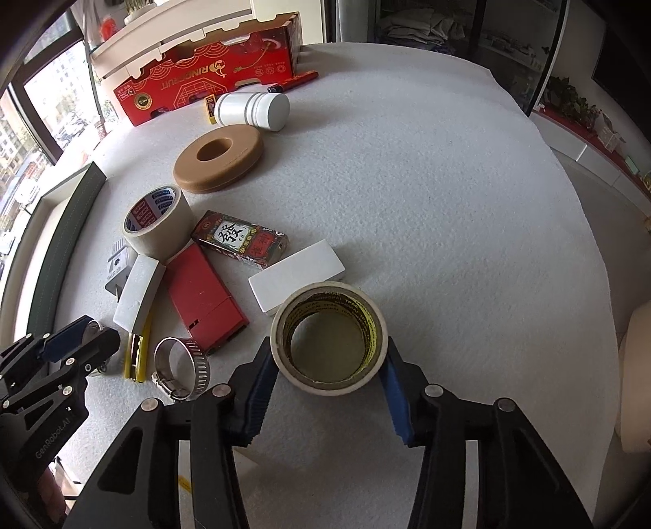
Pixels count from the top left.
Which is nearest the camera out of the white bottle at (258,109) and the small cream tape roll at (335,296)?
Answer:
The small cream tape roll
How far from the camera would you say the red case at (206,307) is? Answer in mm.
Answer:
About 127 mm
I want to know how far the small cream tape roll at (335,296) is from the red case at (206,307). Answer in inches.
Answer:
About 2.9 in
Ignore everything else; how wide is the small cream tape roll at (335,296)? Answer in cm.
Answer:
About 4.6 cm
